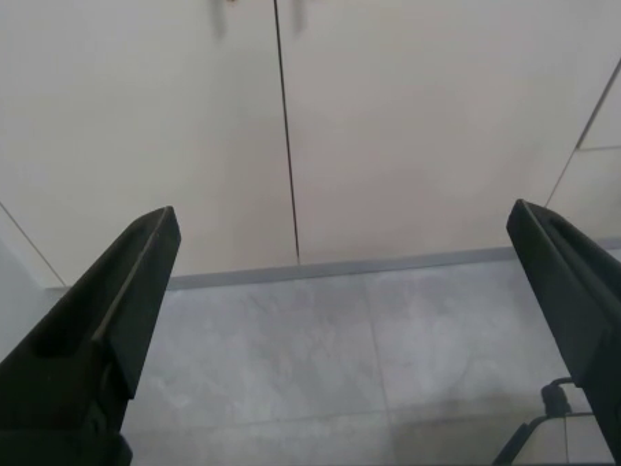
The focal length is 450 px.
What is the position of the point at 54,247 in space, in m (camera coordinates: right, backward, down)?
(-0.406, -0.695, 0.023)

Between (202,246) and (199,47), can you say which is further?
(202,246)

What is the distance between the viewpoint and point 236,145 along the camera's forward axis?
585mm

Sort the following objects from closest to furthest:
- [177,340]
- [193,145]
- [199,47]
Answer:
1. [199,47]
2. [193,145]
3. [177,340]

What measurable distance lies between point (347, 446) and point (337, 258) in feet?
1.024

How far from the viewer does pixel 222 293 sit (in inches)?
35.97

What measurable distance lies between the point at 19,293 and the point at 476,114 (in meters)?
0.747

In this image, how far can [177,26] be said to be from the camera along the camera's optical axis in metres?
0.461

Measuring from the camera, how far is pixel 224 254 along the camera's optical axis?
753mm

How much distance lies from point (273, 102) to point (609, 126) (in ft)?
1.553

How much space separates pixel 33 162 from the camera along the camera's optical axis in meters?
0.571

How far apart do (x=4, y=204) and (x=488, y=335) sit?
0.830m

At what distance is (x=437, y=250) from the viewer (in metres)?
0.799

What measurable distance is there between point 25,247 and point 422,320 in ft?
2.305

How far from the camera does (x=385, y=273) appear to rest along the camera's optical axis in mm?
926

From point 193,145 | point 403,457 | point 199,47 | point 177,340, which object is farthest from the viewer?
point 177,340

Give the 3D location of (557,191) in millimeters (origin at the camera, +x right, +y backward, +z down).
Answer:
(400, -707, -68)

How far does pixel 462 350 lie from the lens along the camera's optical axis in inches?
31.72

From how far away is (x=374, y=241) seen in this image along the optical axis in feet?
2.515

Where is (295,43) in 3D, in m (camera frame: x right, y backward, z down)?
(-0.016, -0.488, -0.210)

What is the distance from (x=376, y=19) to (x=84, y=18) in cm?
30.2

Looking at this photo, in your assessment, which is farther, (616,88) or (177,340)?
(177,340)

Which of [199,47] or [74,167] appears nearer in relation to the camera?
[199,47]
